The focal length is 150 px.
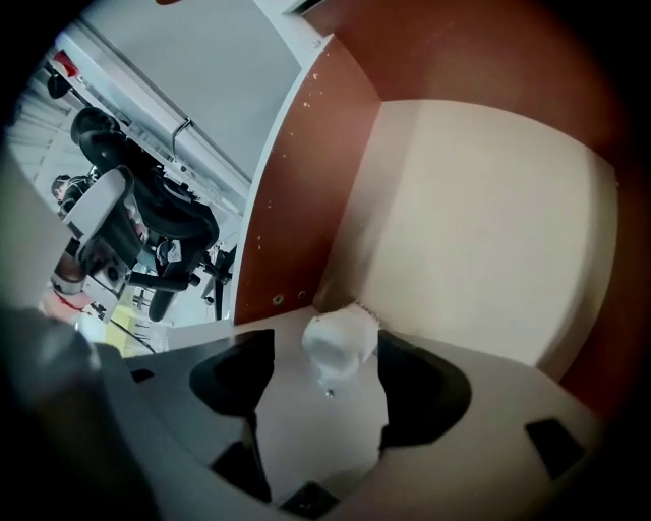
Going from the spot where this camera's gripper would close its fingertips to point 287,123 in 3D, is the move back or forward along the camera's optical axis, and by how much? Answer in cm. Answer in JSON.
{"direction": "back", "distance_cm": 2.5}

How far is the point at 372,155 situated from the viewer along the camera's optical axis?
0.142m

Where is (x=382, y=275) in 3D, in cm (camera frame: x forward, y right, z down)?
(14.1, 5.5, 1.5)

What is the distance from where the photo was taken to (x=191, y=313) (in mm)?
1158

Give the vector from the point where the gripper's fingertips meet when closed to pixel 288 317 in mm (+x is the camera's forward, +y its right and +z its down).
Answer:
(49, -31, 9)

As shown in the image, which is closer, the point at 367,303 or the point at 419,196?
the point at 419,196

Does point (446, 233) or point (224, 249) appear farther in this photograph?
point (224, 249)

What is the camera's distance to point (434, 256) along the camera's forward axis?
0.369 ft

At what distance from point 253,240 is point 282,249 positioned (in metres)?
0.027

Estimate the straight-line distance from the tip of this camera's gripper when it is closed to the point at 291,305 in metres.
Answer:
0.063

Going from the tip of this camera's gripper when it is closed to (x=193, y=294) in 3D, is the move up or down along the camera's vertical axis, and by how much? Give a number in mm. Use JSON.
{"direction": "down", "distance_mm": 281}

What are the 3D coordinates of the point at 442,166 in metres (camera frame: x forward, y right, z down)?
(0.102, 0.103, -0.080)

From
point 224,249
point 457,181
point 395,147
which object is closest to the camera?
point 457,181

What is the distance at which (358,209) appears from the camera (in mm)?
155

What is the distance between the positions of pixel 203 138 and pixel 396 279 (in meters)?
0.508

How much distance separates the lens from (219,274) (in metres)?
0.762

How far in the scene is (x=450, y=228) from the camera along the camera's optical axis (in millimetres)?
104

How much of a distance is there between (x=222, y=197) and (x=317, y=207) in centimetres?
92.4

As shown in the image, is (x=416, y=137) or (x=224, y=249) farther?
(x=224, y=249)

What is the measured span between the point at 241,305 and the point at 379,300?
12.5cm

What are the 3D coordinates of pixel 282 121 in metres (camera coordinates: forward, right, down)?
(0.079, -0.028, -0.090)

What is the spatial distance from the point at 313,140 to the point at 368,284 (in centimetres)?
13.6

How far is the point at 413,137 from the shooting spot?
4.52 inches

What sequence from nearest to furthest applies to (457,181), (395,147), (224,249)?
(457,181), (395,147), (224,249)

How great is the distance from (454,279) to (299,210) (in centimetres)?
13.8

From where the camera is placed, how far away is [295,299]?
0.539ft

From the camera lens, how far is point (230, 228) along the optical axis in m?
1.272
